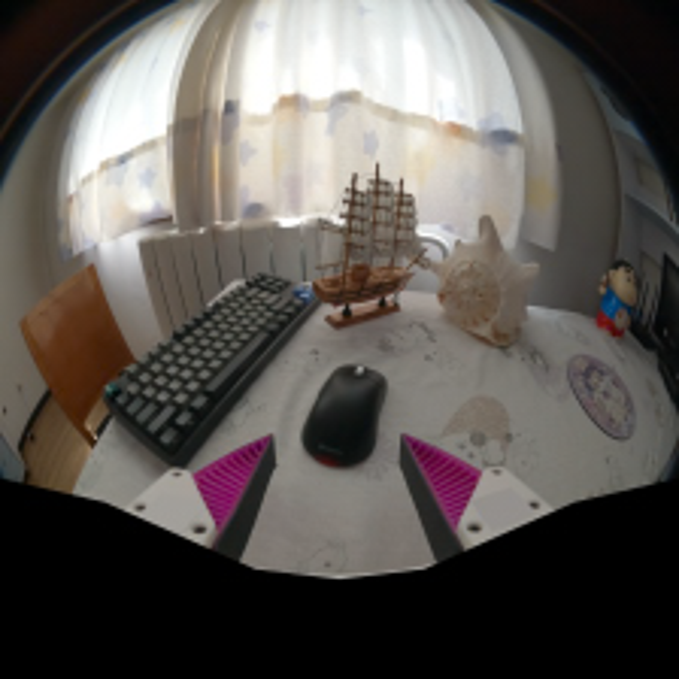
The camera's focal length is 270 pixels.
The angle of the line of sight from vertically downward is 55°.
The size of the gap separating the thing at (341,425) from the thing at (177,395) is 7.8 cm.
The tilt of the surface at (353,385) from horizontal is 6°.
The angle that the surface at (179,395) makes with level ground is 6°.
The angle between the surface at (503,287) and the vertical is 24°.
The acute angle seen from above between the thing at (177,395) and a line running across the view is 69°.
